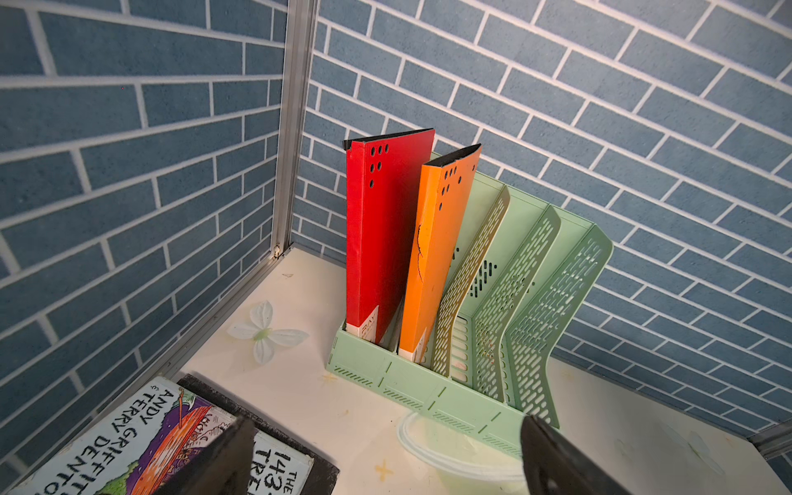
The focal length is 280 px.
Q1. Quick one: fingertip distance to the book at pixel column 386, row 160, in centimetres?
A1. My estimate: 26 cm.

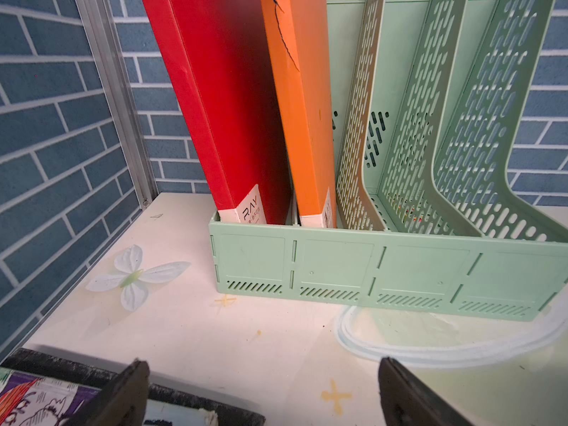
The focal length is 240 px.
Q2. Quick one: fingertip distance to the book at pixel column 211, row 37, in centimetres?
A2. My estimate: 22 cm.

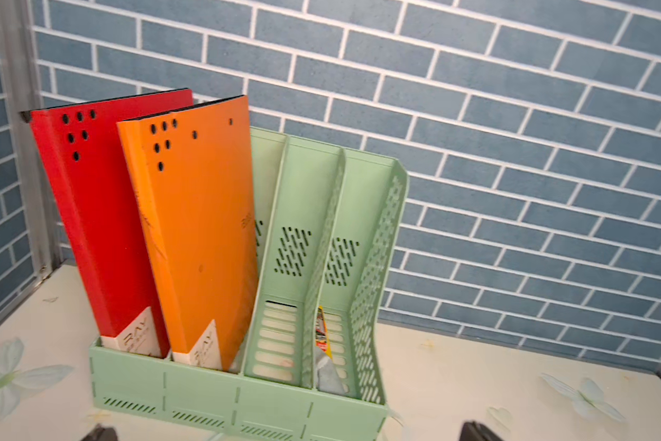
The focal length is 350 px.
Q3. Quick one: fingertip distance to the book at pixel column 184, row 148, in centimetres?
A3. My estimate: 30 cm.

